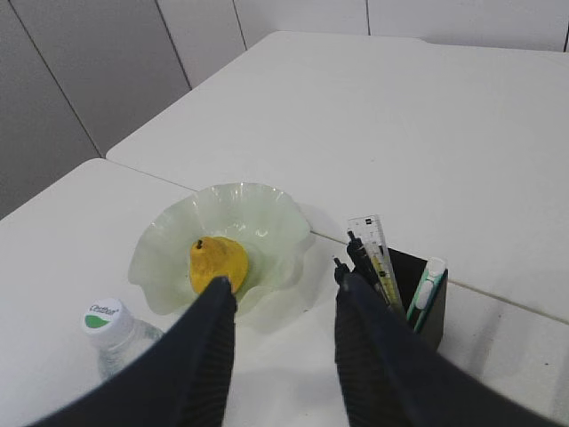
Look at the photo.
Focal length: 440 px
Relative to the gripper, how far over to the left or right is the bottle?
4.6 inches left

What's the approach distance from the fingertips to the bottle?
6.1 inches

which way in the cam pic up or down so the jaws face the bottle
down

